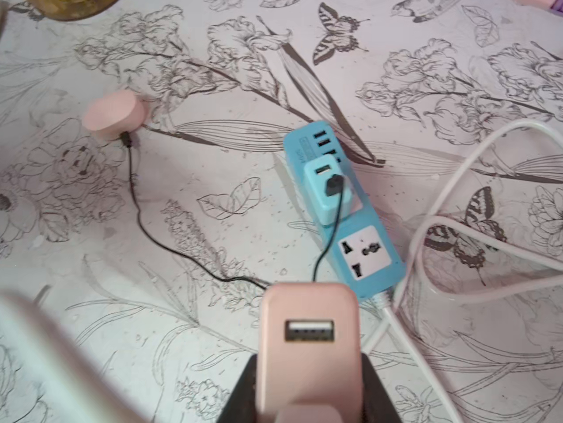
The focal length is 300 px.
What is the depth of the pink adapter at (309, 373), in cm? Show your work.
Physical size ≈ 2.5 cm
Edges: (258, 374), (362, 373)
Size in pixels = √((362 − 258)² + (374 − 373)²) = 104 px
Depth = focal length × physical size ÷ size in pixels = 300 × 2.5 ÷ 104 = 7.2 cm
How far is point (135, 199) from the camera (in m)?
0.306
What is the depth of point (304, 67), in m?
0.353
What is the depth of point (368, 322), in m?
0.256
